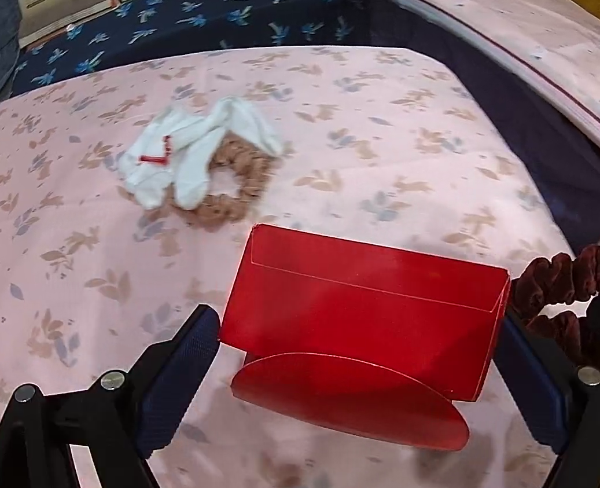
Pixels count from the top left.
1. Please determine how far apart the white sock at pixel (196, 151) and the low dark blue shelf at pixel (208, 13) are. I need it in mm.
About 422 mm.
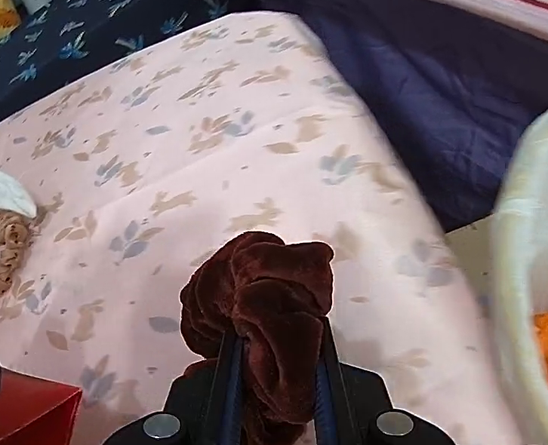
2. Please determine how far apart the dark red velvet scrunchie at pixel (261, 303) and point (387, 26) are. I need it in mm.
About 584 mm.
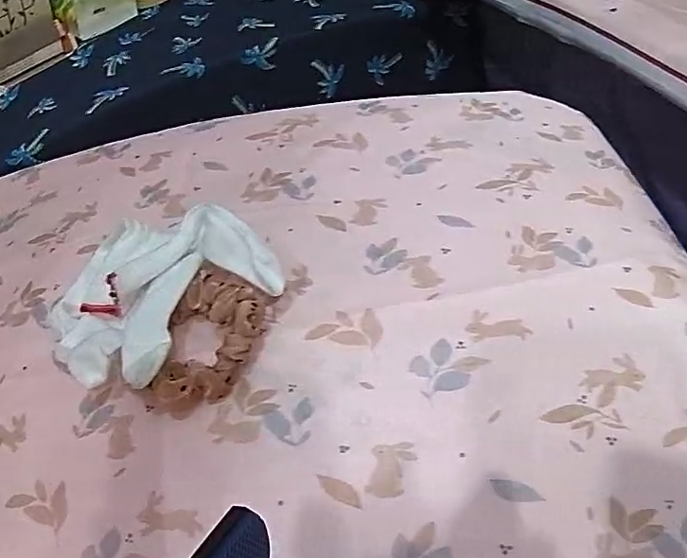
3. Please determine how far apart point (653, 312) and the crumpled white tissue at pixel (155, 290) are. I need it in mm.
About 237 mm.
